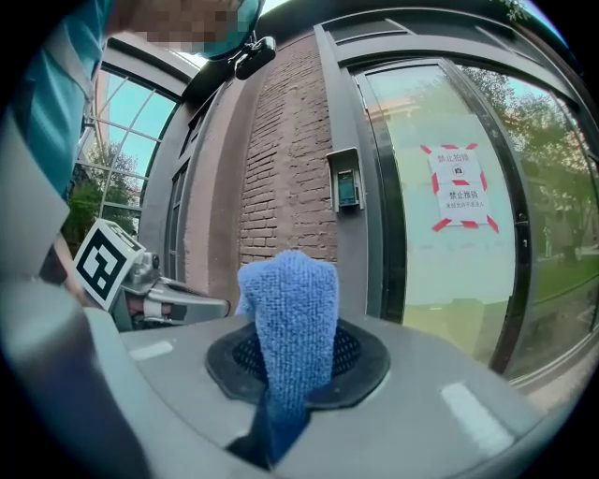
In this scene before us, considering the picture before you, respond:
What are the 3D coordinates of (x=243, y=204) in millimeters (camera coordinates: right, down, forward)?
(-473, -260, 1091)

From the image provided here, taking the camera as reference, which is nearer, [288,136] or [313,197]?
[313,197]

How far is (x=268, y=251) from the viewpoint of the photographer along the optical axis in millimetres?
925

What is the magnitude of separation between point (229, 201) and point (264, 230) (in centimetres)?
42.8

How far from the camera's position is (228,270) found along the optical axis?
41.16 inches

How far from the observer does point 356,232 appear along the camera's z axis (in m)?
0.554

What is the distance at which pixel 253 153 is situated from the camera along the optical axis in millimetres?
1105

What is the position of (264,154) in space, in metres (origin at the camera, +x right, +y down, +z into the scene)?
(-0.304, -0.659, 1.034)

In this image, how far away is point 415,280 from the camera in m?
0.554

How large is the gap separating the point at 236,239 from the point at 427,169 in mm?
1336

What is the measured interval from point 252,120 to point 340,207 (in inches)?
55.51

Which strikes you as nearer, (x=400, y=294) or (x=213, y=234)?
(x=400, y=294)

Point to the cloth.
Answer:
(289, 317)

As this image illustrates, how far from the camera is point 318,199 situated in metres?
0.777

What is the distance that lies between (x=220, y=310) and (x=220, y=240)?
38.46 inches

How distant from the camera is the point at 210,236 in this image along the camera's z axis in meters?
0.932

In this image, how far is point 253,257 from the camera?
3.248ft

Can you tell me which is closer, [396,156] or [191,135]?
[396,156]
